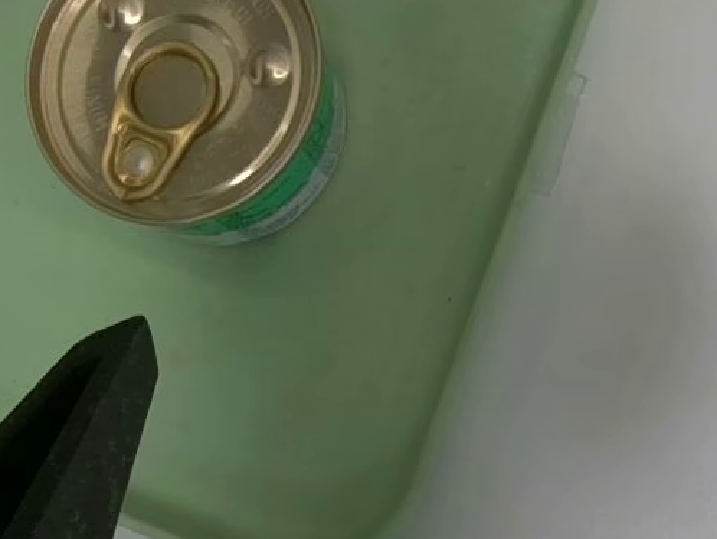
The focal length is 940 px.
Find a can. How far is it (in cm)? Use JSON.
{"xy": [185, 94], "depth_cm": 20.0}
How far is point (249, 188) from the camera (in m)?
0.20
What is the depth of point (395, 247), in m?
0.23
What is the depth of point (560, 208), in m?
0.23
